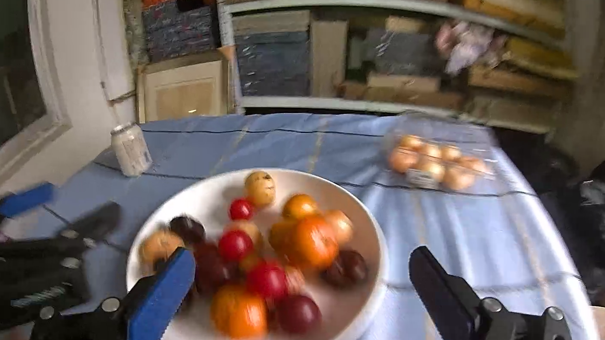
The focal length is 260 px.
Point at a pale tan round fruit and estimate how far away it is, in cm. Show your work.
Pixel: (261, 189)
Opposite edges: (257, 171), (263, 206)
Span in pixels = sqrt((263 - 257)^2 + (206 - 171)^2) = 36 px
Real span ≈ 4.2 cm
Depth = focal length * real span / span in pixels = 260 * 4.2 / 36 = 30.3 cm
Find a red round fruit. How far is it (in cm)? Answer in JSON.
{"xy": [235, 245], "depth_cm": 21.4}
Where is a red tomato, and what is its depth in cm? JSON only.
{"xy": [265, 279], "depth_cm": 17.2}
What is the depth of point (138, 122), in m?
1.413
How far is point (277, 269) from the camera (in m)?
0.178
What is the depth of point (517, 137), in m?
1.038
